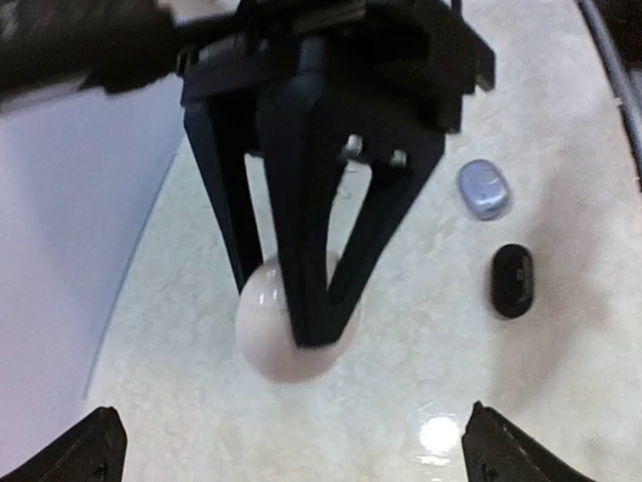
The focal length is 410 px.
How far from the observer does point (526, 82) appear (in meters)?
0.431

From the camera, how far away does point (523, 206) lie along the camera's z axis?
37.2 centimetres

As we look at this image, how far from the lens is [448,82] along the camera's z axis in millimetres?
101

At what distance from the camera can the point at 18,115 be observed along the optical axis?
47.3cm

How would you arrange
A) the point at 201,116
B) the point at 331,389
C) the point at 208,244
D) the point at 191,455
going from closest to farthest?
the point at 201,116, the point at 331,389, the point at 191,455, the point at 208,244

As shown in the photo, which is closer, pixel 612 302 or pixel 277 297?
pixel 277 297

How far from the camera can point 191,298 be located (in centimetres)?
52.9

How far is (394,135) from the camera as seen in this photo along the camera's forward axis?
0.110 meters

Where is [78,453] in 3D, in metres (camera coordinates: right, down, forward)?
(-0.050, 0.045, 0.068)

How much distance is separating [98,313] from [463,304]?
544 millimetres

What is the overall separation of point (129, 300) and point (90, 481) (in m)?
0.579

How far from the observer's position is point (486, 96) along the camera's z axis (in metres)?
0.452

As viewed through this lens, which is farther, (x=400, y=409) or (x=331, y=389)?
(x=331, y=389)

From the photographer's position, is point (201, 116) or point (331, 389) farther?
point (331, 389)

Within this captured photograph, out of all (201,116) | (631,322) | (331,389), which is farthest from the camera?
(331,389)

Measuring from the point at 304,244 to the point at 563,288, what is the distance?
0.309 metres

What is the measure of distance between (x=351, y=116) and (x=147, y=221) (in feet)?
2.146

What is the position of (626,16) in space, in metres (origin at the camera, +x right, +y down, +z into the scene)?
(0.390, -0.273, 0.366)

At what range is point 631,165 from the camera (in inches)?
12.88

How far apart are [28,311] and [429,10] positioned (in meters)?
0.627

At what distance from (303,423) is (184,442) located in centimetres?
16.0

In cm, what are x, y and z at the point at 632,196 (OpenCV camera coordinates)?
(29.9, -3.8, 31.6)

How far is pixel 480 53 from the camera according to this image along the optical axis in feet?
0.362
